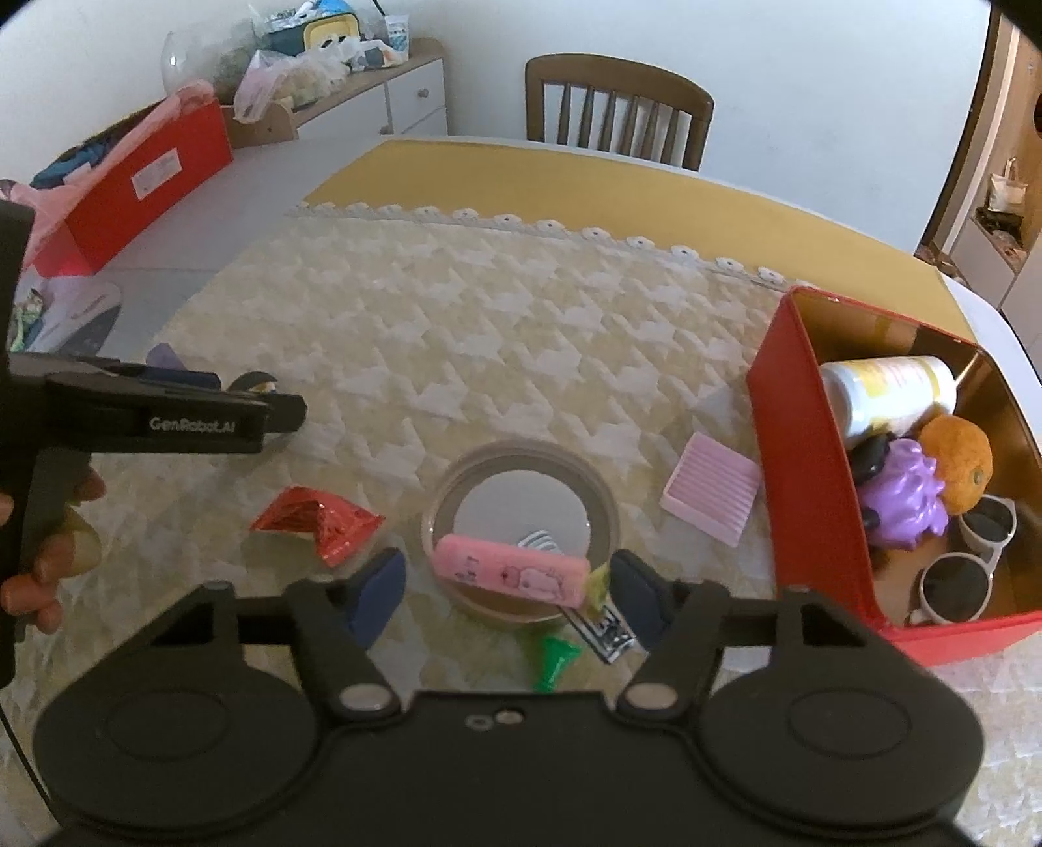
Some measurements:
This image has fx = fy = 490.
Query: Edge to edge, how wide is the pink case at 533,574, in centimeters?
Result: 1.6
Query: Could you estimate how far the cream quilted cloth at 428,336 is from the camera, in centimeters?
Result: 27.7
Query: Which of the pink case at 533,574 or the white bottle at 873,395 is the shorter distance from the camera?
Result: pink case
